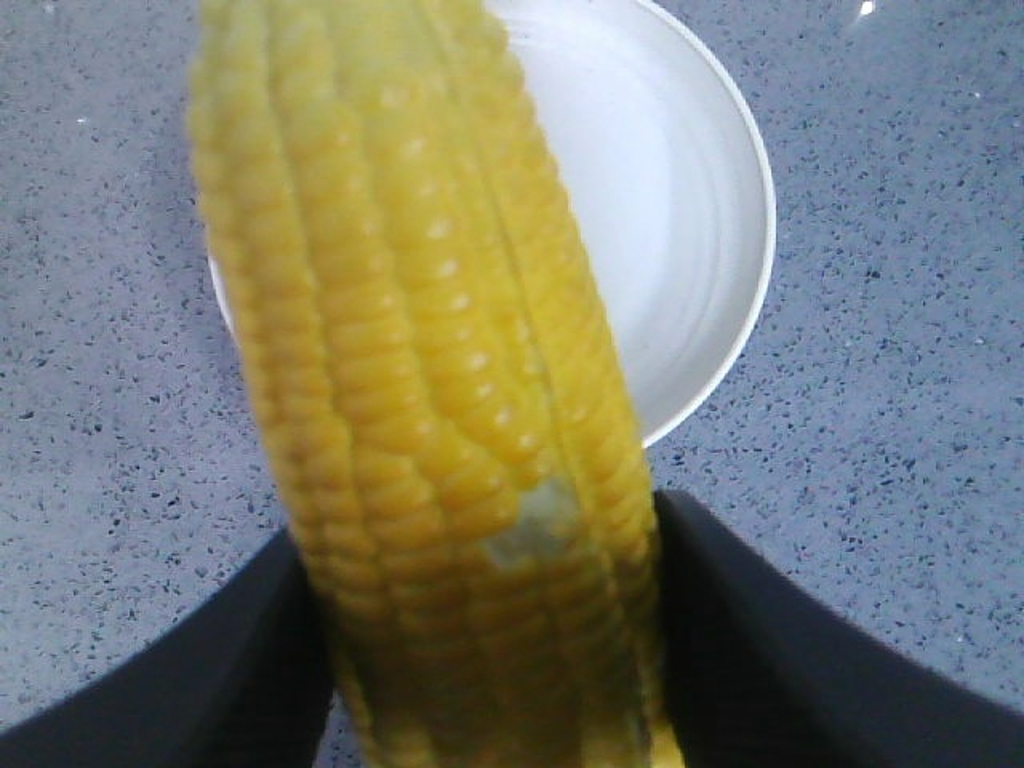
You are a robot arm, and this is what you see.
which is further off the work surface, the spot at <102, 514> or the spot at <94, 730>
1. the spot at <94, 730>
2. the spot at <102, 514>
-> 1.
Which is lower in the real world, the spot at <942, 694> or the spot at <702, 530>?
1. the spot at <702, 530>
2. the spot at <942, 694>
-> 1.
